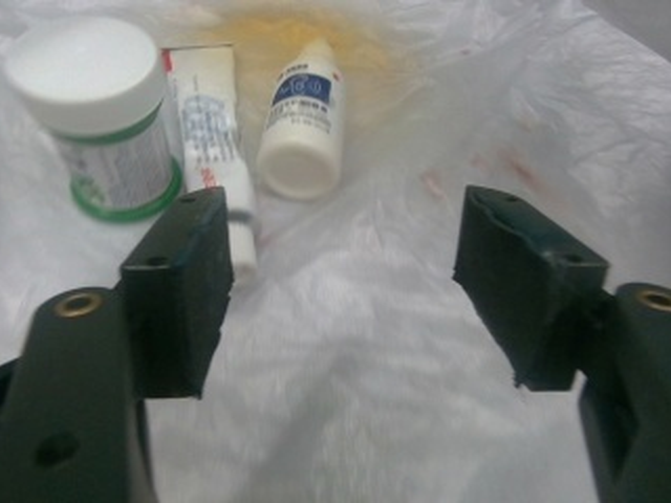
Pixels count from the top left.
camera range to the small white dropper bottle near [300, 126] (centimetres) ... 16
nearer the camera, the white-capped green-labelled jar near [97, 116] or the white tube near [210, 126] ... white-capped green-labelled jar
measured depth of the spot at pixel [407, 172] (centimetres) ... 19
